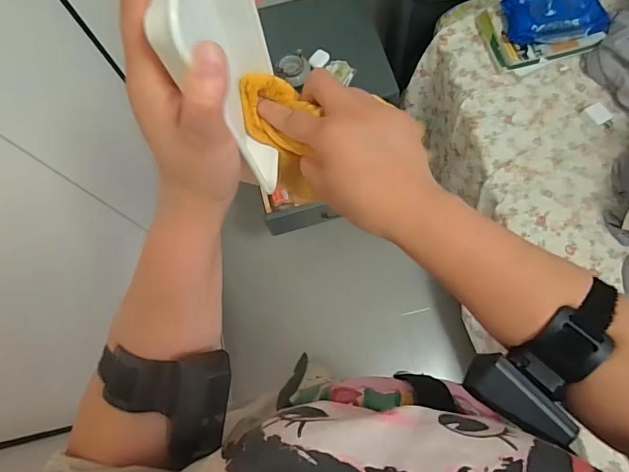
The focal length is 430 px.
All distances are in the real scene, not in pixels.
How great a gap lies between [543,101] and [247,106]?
95.6 cm

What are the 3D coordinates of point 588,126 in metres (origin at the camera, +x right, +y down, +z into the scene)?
(0.665, -0.267, 1.019)

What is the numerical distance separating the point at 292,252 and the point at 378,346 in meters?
0.396

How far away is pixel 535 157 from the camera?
0.998m

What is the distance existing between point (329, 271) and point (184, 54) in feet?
3.979

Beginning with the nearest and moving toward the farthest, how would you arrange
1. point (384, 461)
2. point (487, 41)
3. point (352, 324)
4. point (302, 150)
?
point (384, 461), point (302, 150), point (487, 41), point (352, 324)

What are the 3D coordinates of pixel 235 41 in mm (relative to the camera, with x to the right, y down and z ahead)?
(-57, -142, 309)

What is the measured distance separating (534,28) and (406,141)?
0.983m

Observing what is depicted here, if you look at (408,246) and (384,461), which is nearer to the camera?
(384,461)

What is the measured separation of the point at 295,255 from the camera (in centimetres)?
140.9

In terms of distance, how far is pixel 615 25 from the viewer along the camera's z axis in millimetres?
1016

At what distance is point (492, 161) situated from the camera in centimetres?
100.4

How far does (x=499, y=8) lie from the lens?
1061 mm

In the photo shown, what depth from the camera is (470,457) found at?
239 mm

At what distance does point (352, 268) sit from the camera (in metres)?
1.370

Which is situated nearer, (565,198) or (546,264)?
(546,264)

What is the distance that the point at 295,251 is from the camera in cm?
140.4

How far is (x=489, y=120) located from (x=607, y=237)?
14.80 inches

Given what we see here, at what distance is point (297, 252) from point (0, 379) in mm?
1000

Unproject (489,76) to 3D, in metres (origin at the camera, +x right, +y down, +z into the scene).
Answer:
(0.435, -0.396, 1.042)

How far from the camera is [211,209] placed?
0.914ft

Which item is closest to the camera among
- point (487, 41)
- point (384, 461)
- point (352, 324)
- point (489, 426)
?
point (384, 461)

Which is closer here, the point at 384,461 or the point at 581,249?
the point at 384,461
